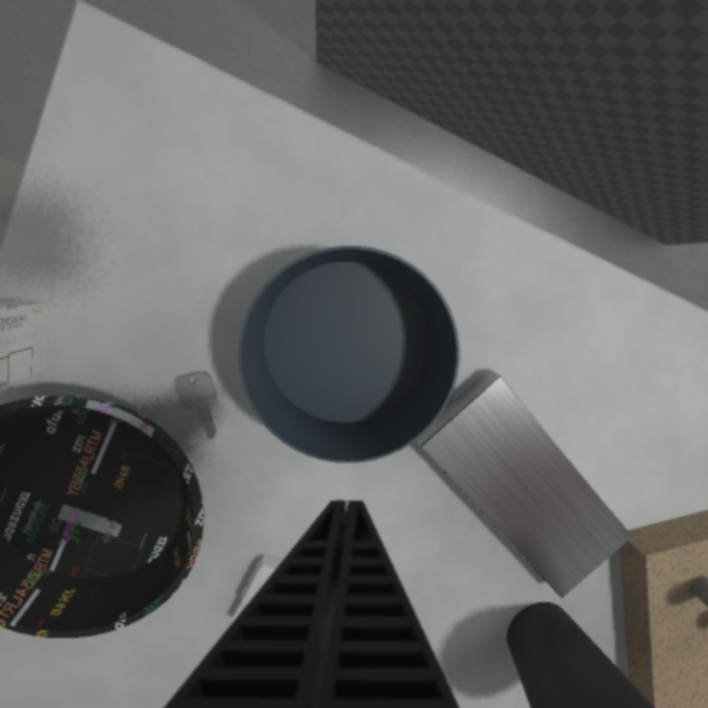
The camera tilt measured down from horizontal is 79 deg.
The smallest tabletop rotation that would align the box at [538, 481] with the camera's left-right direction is 48 deg.
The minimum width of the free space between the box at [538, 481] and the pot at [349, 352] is 2.0 cm.
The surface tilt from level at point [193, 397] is 0 deg.
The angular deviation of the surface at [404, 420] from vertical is 7 deg.
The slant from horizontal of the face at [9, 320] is 90 deg.
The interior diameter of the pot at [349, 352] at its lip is 10.5 cm.
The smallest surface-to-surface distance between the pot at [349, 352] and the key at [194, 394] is 3.0 cm.
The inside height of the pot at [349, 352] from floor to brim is 4.7 cm.
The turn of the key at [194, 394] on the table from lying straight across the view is 76 deg.
